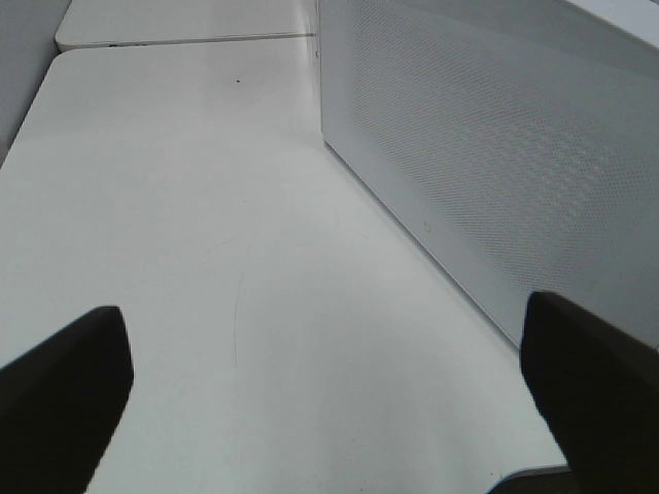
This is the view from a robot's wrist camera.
[request] does pixel (62, 167) sit closer to the lens than pixel (216, 71) does
Yes or no?
[reply] yes
[request] Estimate the distance that separates pixel (634, 26) and pixel (491, 29). Don't use digits.
[reply] eight centimetres
[request] How far away from the viewer does pixel (491, 29) sit? Don't use digits.
[reply] twenty-eight centimetres
[request] need distance pixel (413, 207) to pixel (62, 167)
Don't use digits.
[reply] thirty-six centimetres
[request] Looking at this photo, what's the depth of pixel (273, 66)? Don't use digits.
[reply] sixty-four centimetres
[request] For my depth test, please say which of pixel (629, 353) and pixel (634, 26) is the farther object.
[reply] pixel (634, 26)
[request] i need the depth for pixel (413, 207)
Don't use digits.
[reply] forty-three centimetres
